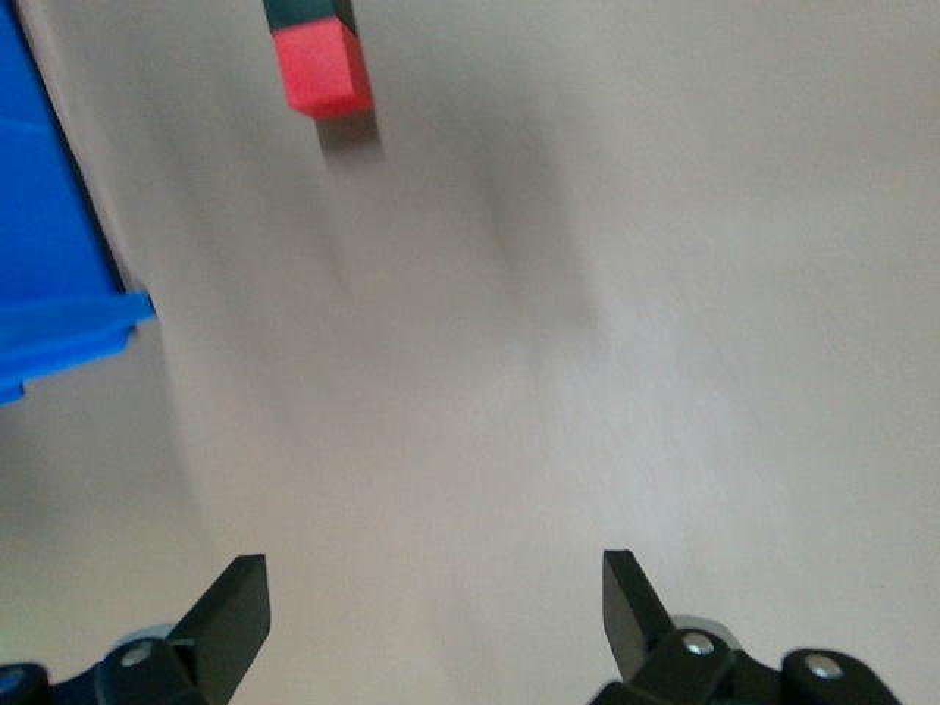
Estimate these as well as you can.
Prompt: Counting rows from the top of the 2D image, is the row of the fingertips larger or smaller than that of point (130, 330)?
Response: larger

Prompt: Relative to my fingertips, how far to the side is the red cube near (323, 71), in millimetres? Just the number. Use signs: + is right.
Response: -59

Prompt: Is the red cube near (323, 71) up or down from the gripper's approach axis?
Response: up

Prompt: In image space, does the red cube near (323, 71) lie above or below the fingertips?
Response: above

